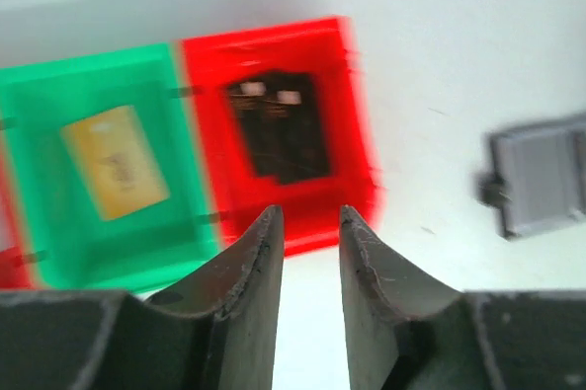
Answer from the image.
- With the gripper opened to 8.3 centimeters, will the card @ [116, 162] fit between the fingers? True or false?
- True
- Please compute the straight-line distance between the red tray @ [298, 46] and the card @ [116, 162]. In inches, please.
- 7.1 inches
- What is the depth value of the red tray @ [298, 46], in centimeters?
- 32.2 centimeters
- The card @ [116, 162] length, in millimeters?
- 86 millimeters
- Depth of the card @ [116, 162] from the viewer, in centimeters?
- 35.5 centimeters
